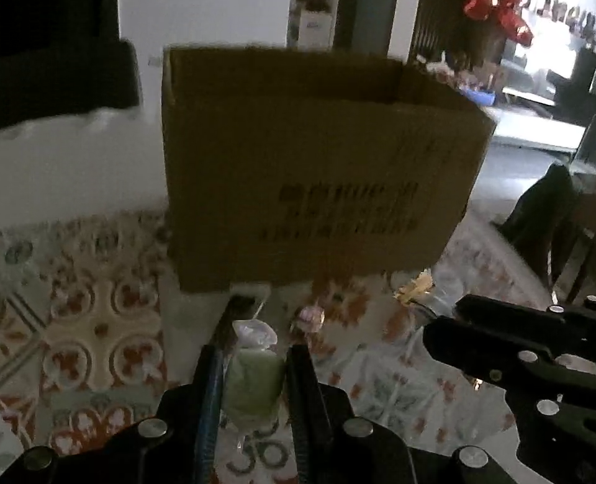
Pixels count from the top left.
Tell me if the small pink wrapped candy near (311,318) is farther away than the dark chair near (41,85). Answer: no
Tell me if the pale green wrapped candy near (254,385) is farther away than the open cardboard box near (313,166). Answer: no
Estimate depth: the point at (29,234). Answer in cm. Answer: 30.7 cm
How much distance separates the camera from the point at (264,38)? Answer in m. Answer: 1.246 m
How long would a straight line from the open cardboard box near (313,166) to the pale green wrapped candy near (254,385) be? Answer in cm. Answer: 15.1 cm
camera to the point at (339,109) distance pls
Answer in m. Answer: 0.209 m
